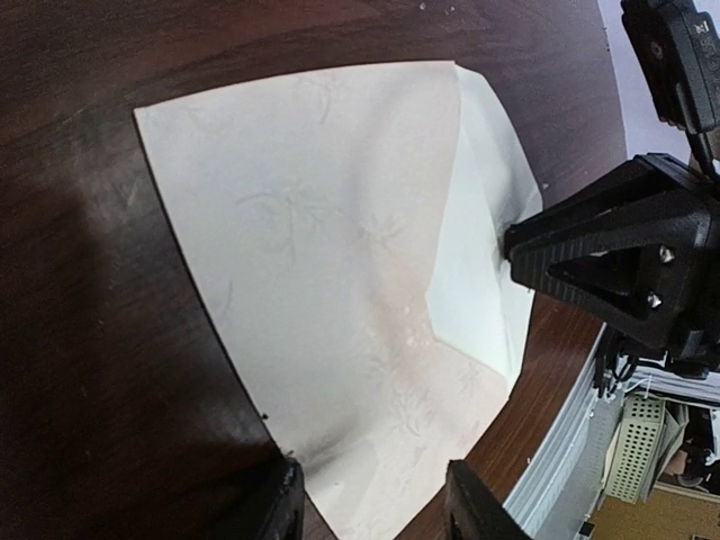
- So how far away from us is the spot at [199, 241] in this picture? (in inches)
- 2.9in.
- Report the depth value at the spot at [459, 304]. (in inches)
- Depth: 5.5in.
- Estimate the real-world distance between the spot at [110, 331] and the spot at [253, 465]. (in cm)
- ~4.9cm
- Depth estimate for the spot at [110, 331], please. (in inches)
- 2.4in, roughly.
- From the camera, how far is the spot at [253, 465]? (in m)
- Looks like 0.086m.
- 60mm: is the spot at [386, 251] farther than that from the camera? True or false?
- true
